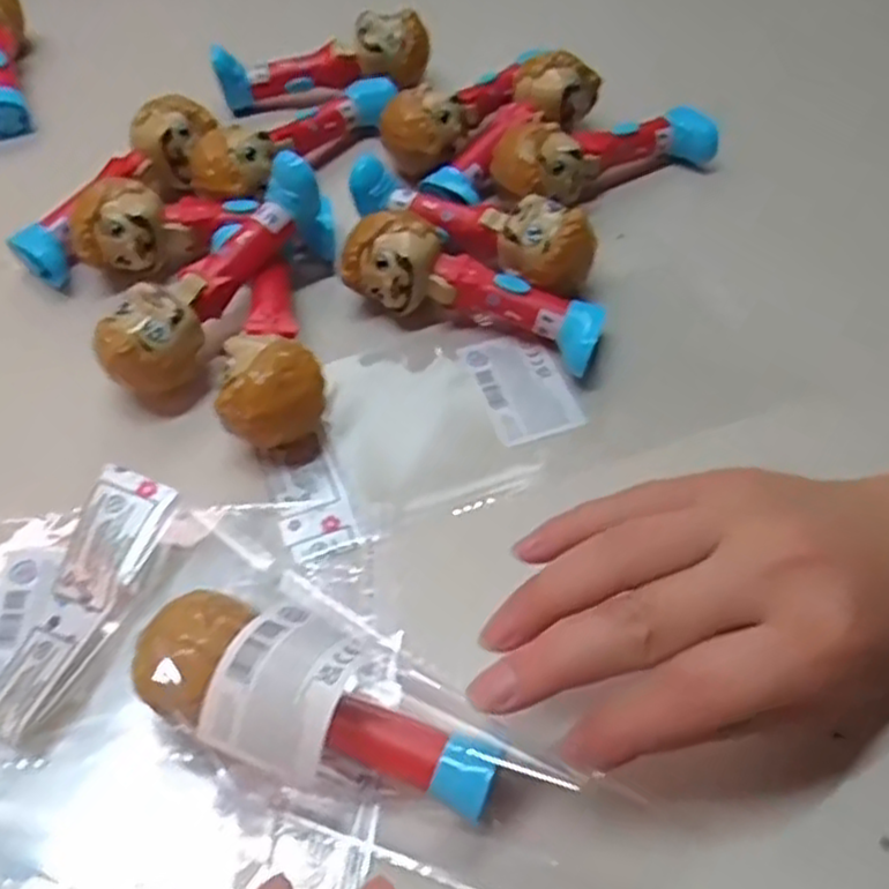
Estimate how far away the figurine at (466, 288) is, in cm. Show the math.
Edges: (348, 235), (592, 358)
Actual size: about 12.4 cm
Size in pixels = sqrt((592 - 348)^2 + (358 - 235)^2) = 273 px
Focal length: about 830 px
Distance = focal length * actual size / size in pixels = 830 * 12.4 / 273 = 37.7 cm
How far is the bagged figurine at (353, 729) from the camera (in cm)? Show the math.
Edges: (137, 644), (497, 766)
Actual size: about 11.8 cm
Size in pixels = sqrt((497 - 137)^2 + (766 - 644)^2) = 380 px
Distance = focal length * actual size / size in pixels = 830 * 11.8 / 380 = 25.8 cm
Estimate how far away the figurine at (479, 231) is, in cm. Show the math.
Edges: (349, 182), (594, 257)
Actual size: about 12.2 cm
Size in pixels = sqrt((594 - 349)^2 + (257 - 182)^2) = 256 px
Distance = focal length * actual size / size in pixels = 830 * 12.2 / 256 = 39.6 cm
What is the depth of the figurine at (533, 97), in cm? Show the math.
Edges: (421, 180), (592, 179)
Actual size: about 8.9 cm
Size in pixels = sqrt((592 - 421)^2 + (180 - 179)^2) = 171 px
Distance = focal length * actual size / size in pixels = 830 * 8.9 / 171 = 43.2 cm
